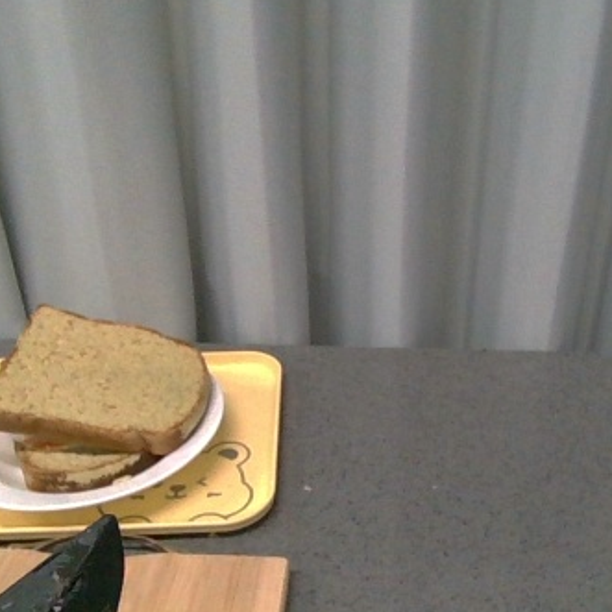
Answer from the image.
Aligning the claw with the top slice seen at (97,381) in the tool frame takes 18.4 centimeters left and 19.1 centimeters down.
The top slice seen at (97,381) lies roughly 44.7 centimeters from the fingertips.
